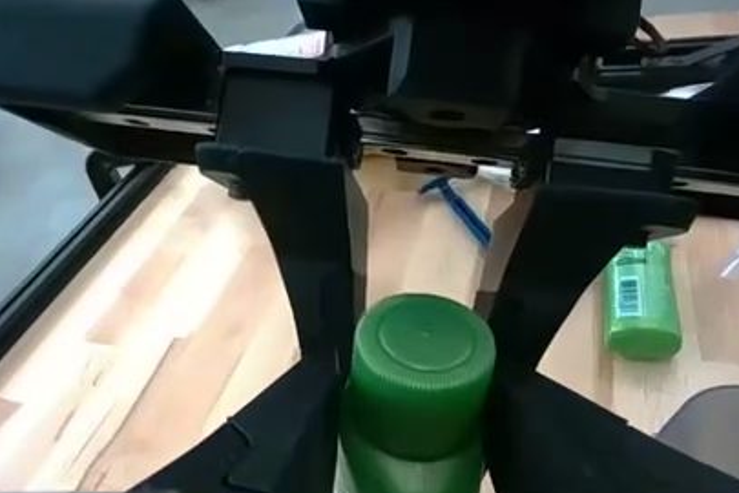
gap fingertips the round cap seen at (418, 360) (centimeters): 1.8
